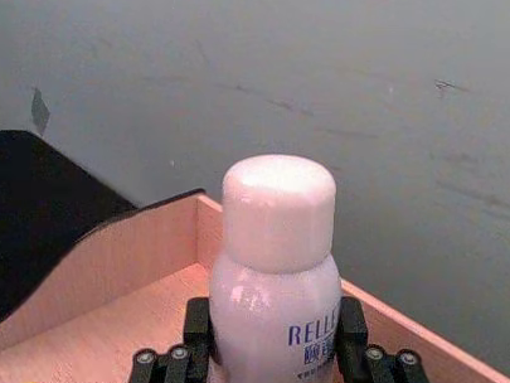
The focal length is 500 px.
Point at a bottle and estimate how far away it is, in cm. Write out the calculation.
Location: (273, 291)
Endpoints: (209, 290), (340, 290)
Apparent size = 340 - 209 = 131 px
Actual size ≈ 3.8 cm
Distance = focal length × actual size / apparent size = 500 × 3.8 / 131 = 14.5 cm
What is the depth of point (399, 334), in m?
0.226
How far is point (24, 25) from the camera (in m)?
0.705
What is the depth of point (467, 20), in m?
0.265
